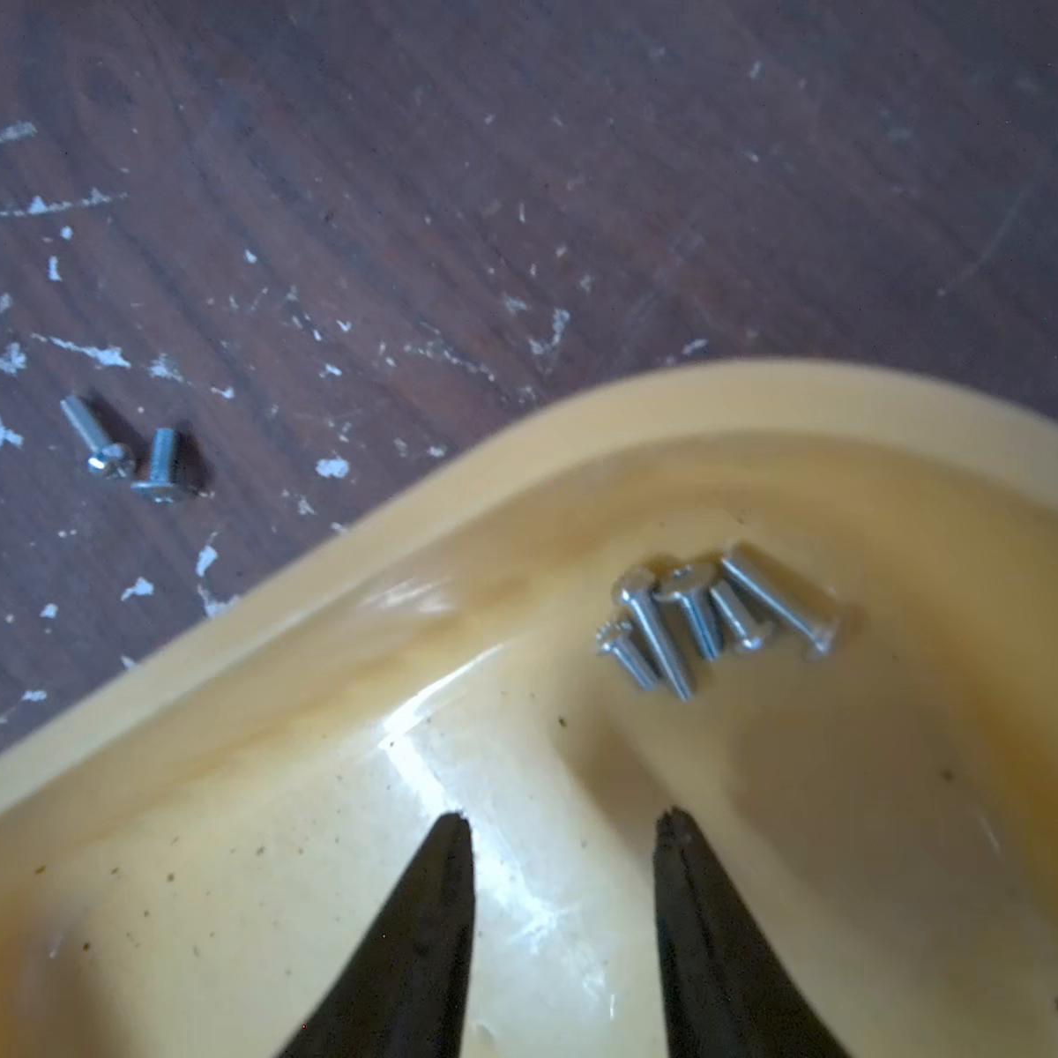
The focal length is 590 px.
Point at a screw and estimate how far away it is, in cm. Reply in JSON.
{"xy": [633, 592], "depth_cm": 11.3}
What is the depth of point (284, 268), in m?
0.134
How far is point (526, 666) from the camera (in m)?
0.122
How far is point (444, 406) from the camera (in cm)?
12.6
